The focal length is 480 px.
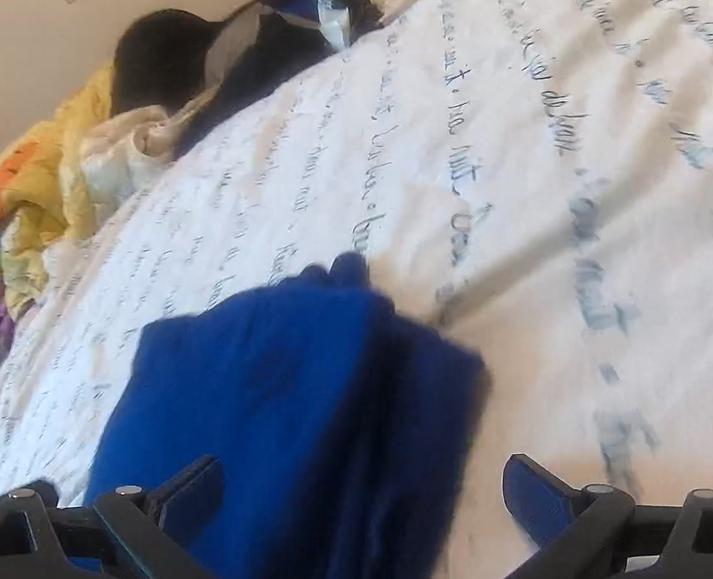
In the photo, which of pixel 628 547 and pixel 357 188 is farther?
pixel 357 188

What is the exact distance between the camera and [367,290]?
210 millimetres

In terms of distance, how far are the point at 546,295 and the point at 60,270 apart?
75.0cm

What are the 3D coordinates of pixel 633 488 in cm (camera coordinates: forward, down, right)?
(13.0, 6.2, 9.0)

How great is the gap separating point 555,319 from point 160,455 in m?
0.20

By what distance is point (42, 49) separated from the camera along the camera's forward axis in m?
1.62

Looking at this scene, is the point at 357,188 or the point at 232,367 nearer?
the point at 232,367

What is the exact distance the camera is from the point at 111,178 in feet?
2.53

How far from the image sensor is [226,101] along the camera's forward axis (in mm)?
718

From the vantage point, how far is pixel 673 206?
0.595ft

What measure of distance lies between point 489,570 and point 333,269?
0.18 meters

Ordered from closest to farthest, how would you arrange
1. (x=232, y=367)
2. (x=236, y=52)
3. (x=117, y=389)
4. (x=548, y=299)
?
(x=548, y=299)
(x=232, y=367)
(x=117, y=389)
(x=236, y=52)

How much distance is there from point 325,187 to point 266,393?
0.20 metres

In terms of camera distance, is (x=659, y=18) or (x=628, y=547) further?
(x=659, y=18)

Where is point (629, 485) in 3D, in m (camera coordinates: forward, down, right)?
(0.131, 0.062, 0.089)

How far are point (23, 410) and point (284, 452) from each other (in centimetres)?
54.1

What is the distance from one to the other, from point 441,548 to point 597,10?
0.39 metres

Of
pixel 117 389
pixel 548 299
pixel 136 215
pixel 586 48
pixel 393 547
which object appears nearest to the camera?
pixel 393 547

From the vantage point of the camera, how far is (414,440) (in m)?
0.17

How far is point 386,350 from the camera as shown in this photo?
19.1cm

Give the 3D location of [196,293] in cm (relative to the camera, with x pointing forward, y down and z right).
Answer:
(38.7, 0.1, -13.2)

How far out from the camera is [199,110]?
0.76 m

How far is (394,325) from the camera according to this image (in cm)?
19.8
